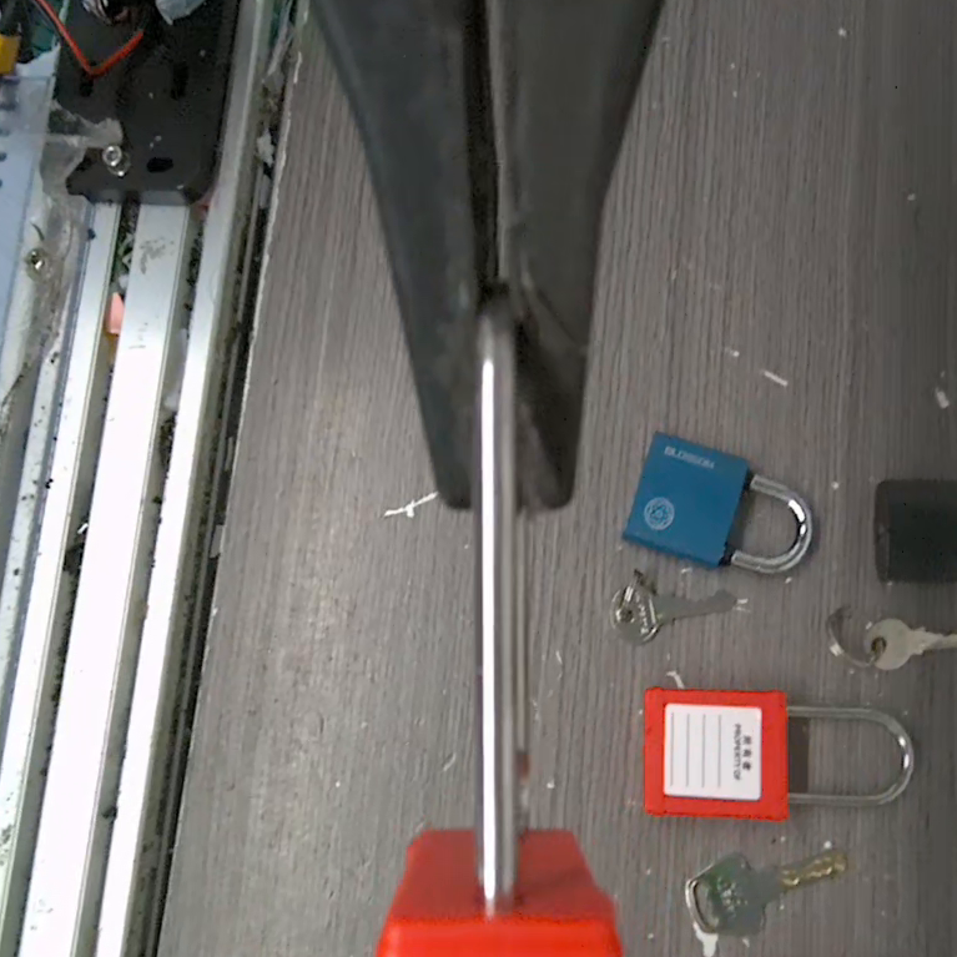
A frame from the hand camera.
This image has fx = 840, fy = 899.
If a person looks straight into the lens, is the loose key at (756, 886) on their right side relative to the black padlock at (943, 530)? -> yes
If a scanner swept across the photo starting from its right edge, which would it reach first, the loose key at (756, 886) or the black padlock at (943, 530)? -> the black padlock
